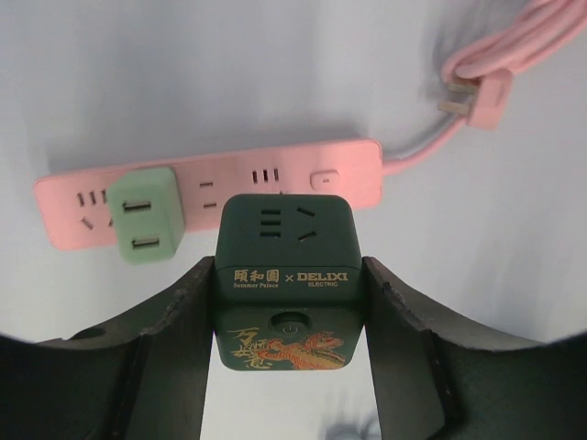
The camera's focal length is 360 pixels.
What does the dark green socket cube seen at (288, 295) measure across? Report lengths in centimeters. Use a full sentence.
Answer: The physical width of the dark green socket cube seen at (288, 295) comes out to 5.0 cm.
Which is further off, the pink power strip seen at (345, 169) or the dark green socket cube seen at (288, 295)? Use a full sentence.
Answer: Seen from the camera, of the pink power strip seen at (345, 169) and the dark green socket cube seen at (288, 295) the further one is the pink power strip.
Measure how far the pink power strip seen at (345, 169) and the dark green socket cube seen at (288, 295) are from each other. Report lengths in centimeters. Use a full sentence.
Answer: The pink power strip seen at (345, 169) and the dark green socket cube seen at (288, 295) sit about 11.6 cm from each other.
